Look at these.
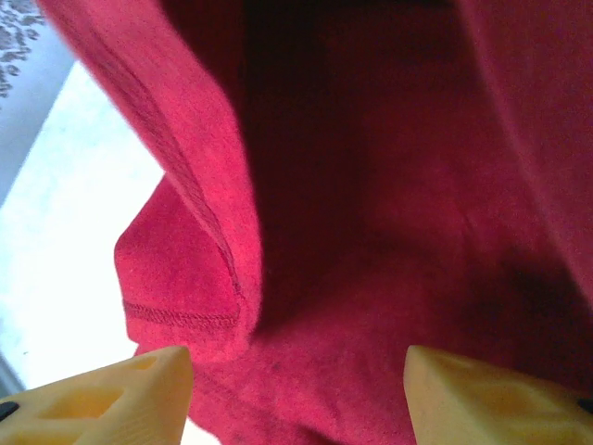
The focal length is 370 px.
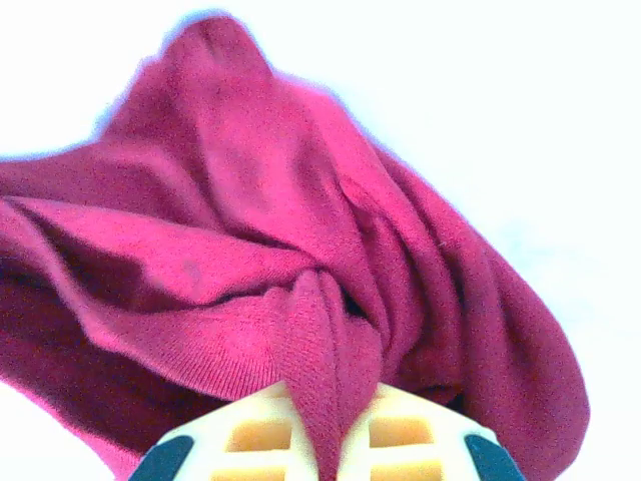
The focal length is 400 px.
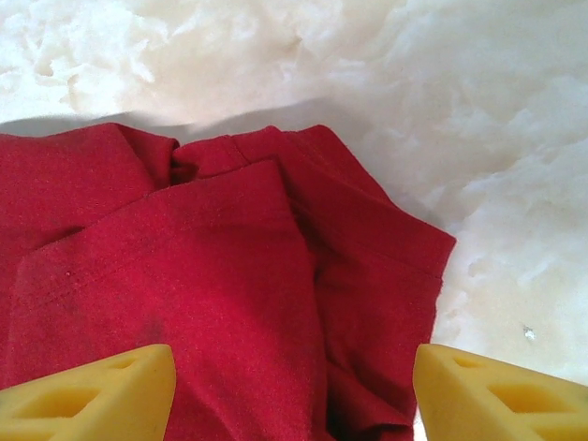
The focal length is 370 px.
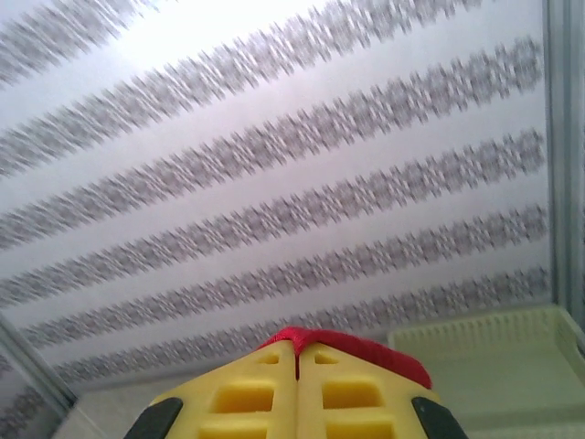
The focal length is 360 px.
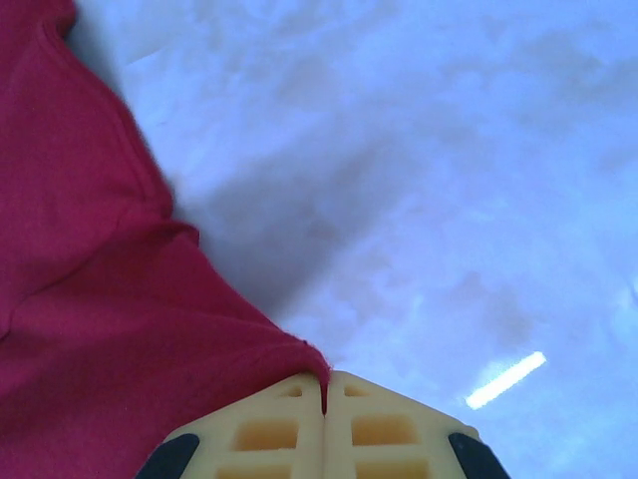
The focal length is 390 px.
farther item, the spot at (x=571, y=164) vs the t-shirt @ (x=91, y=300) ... the t-shirt @ (x=91, y=300)
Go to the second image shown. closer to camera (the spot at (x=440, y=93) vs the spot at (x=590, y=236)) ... the spot at (x=590, y=236)
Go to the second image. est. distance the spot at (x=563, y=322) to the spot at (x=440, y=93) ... 177 millimeters
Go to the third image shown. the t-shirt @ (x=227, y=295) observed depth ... 150 millimeters
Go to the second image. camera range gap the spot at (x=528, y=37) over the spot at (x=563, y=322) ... 47 millimeters
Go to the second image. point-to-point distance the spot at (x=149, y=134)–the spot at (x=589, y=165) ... 303 millimeters
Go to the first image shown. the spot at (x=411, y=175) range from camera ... 165 millimeters
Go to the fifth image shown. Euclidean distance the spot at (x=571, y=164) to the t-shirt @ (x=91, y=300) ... 238 millimeters
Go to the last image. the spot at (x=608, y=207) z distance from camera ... 166 millimeters
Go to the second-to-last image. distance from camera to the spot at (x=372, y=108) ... 564 millimeters
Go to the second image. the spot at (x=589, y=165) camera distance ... 261 millimeters
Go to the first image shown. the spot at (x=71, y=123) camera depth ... 430 millimeters
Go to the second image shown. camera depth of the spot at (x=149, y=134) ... 279 millimeters
